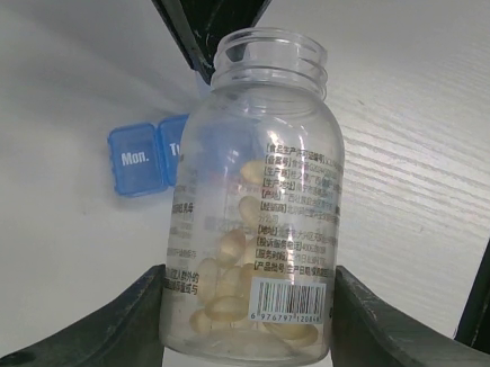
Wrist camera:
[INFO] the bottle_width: 1.9 inches
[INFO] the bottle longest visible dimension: 3.7 inches
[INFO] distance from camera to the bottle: 4.6 inches
